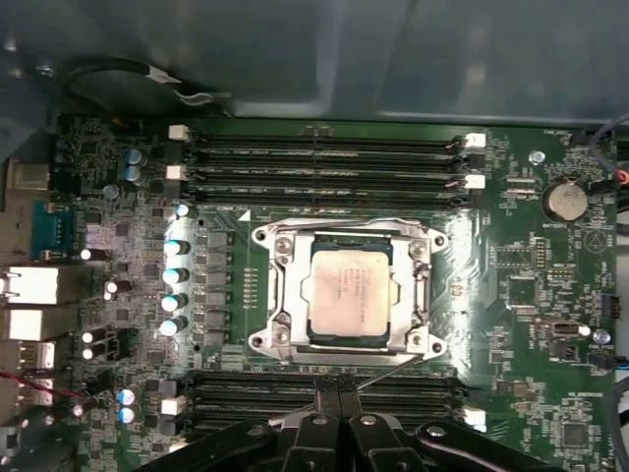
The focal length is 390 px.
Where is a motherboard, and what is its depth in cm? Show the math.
Location: (262, 255)
Edges: (89, 294), (614, 294)
Apparent span = 614 - 89 = 525 px
Physical span ~ 27.9 cm
Depth = focal length * physical span / apparent span = 390 * 27.9 / 525 = 20.7 cm
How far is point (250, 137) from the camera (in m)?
0.205
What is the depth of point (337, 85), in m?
0.172
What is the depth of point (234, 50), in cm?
14.8
